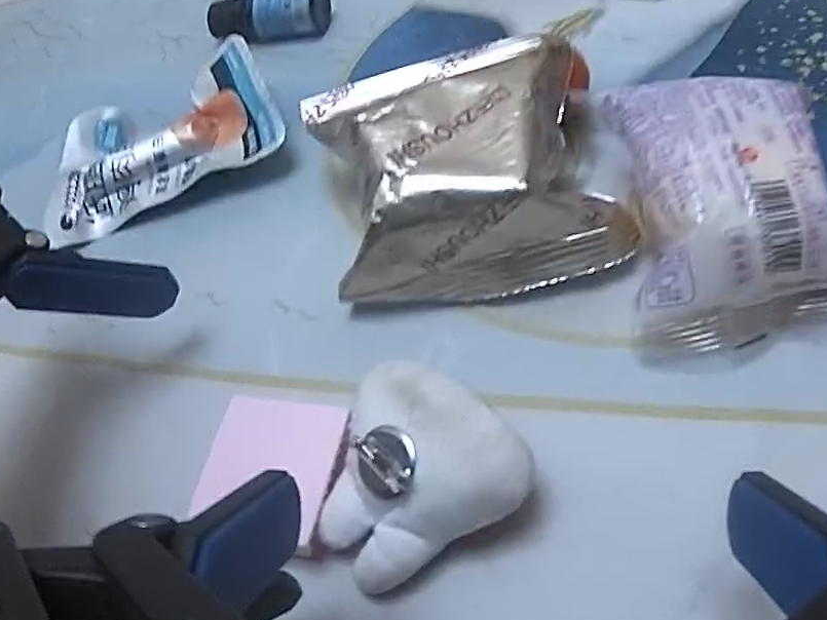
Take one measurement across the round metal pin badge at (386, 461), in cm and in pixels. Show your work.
Real span ≈ 1.8 cm
Edge pixels: (371, 431), (403, 493)
Apparent span = √((403 − 371)² + (493 − 431)²) = 70 px
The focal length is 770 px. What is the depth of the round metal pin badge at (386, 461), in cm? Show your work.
Depth = focal length × real span ÷ apparent span = 770 × 1.8 ÷ 70 = 19.8 cm
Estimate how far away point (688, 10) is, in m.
0.33
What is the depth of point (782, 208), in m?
0.21
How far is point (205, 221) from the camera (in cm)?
28.5
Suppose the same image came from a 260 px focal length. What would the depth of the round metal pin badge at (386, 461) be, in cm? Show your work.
Depth = focal length × real span ÷ apparent span = 260 × 1.8 ÷ 70 = 6.7 cm
